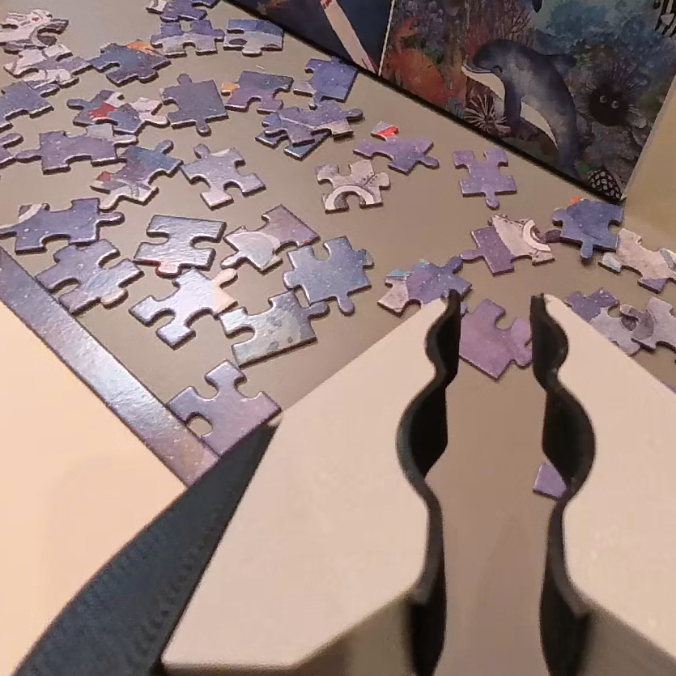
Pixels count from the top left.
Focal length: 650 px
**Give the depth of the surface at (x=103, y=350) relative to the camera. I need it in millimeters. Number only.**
279

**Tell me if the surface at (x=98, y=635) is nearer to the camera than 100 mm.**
yes

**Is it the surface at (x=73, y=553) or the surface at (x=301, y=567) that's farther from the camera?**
surface at (x=73, y=553)

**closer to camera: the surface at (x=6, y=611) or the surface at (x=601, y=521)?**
surface at (x=601, y=521)

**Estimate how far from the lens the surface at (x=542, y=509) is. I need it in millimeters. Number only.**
218

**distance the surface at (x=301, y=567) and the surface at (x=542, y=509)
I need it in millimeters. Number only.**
165

